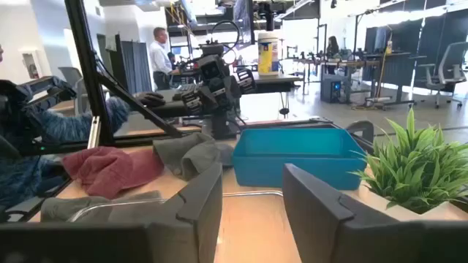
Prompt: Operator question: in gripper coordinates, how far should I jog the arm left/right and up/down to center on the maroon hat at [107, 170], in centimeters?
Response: 26.0 centimeters to the left, 18.1 centimeters down

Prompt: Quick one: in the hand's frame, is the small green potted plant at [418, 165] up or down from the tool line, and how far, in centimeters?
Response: 7.6 centimeters down

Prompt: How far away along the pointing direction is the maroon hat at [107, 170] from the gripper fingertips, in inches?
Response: About 12.5 inches

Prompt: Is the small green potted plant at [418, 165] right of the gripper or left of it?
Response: Right

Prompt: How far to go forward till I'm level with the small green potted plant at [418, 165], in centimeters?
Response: About 14.6 centimeters

